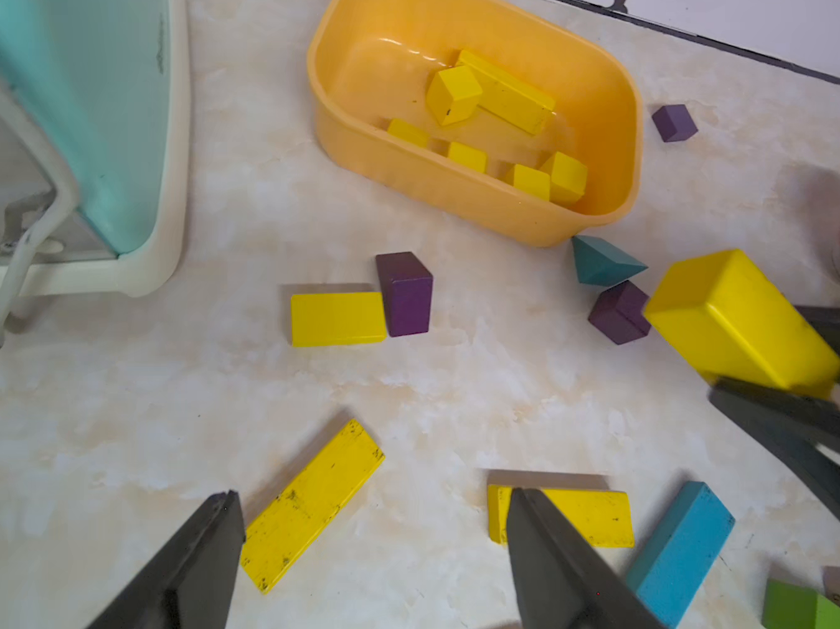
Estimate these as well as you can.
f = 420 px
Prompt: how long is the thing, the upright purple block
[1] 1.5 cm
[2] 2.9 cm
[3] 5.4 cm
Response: 3

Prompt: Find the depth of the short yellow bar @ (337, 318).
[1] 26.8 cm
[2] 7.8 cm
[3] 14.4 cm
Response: 1

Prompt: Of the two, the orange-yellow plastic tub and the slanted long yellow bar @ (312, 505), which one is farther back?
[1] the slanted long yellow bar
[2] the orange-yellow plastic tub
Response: 2

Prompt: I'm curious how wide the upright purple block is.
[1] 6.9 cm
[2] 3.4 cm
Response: 2

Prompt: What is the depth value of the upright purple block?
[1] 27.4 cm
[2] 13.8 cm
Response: 1

